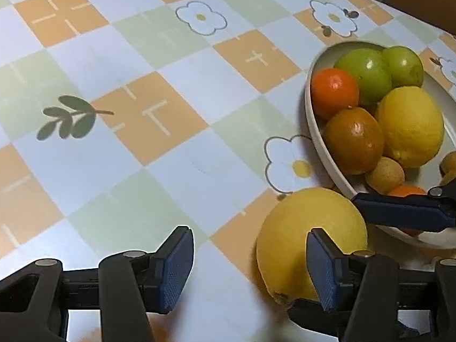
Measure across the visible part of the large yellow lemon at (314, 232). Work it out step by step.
Actual span: about 6.1 cm
Edge pixels: (265, 285), (347, 199)
Apparent span = sqrt((347 - 265)^2 + (285 - 199)^2) = 119 px
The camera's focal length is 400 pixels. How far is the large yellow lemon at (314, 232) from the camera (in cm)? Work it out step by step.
Depth = focal length * actual span / apparent span = 400 * 6.1 / 119 = 20.5 cm
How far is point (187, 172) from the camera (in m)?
0.236
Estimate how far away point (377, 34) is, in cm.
42.1
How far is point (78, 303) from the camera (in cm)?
10.0
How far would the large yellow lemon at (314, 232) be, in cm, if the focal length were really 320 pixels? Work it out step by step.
Depth = focal length * actual span / apparent span = 320 * 6.1 / 119 = 16.4 cm
